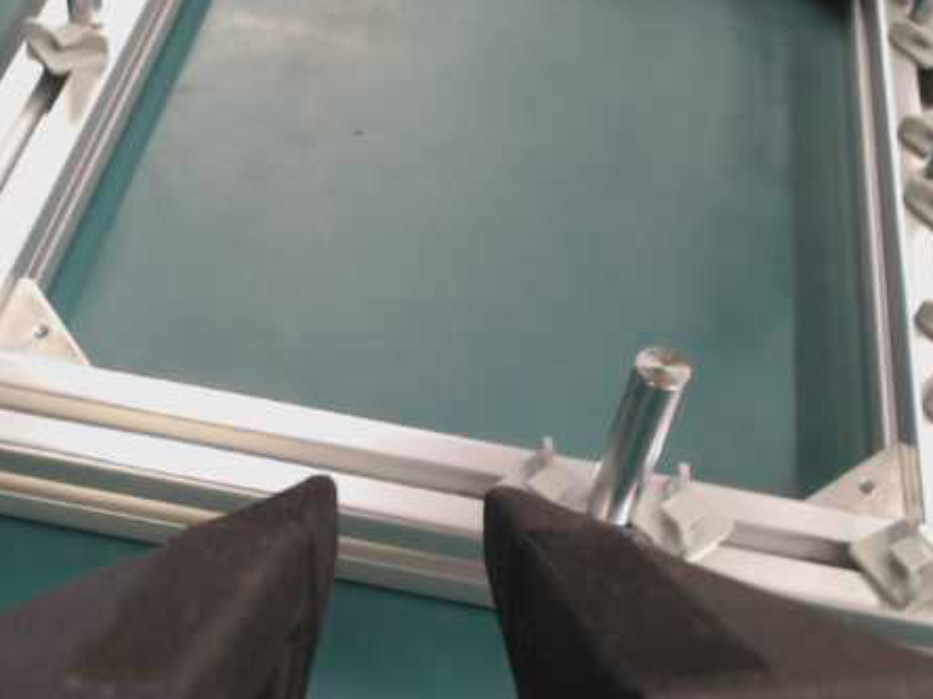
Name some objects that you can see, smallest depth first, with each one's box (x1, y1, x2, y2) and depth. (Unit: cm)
1. silver metal rod: [586, 346, 691, 527], 29.1 cm
2. white plastic clip: [630, 464, 735, 560], 32.7 cm
3. white plastic clip: [500, 437, 586, 510], 33.1 cm
4. white plastic clip: [25, 19, 109, 76], 40.6 cm

